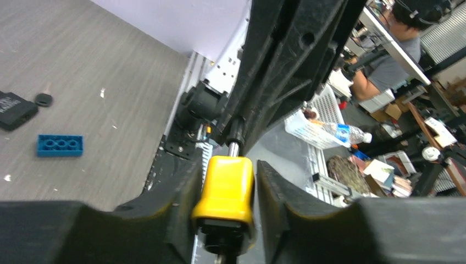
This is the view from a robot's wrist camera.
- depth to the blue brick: 41 centimeters.
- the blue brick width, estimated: 4 centimeters.
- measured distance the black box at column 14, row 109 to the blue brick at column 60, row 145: 9 centimeters.
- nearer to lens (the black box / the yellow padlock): The yellow padlock.
